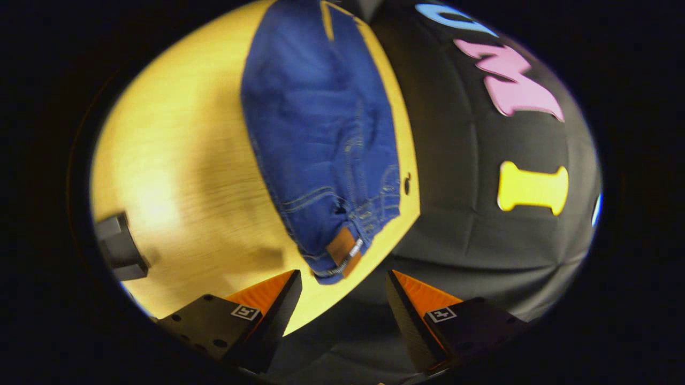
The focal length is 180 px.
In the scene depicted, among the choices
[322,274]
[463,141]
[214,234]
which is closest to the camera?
[214,234]

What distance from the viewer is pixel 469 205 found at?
48.6 cm

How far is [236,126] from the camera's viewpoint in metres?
0.135

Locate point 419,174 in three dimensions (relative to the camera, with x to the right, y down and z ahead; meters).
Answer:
(0.288, -0.097, 0.596)

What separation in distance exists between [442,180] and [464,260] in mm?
428

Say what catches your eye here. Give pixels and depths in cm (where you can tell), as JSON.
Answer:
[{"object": "waist", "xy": [343, 251]}, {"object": "small dark block", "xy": [120, 254]}, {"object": "black cloth wall", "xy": [482, 224], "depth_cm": 47.0}]

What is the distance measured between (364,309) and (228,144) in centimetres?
69.1

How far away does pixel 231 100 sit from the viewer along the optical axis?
0.402ft

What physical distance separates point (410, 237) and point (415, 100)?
2.068ft

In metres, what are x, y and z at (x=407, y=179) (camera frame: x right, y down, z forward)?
(0.204, -0.063, 0.517)

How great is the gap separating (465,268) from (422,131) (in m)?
0.686

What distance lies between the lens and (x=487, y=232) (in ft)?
1.530

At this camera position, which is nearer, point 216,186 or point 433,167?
point 216,186

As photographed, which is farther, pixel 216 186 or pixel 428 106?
pixel 428 106

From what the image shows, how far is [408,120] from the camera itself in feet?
1.775

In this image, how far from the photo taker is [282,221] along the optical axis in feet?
0.608

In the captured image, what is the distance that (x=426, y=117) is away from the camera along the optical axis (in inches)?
19.30

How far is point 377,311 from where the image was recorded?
49.9 centimetres
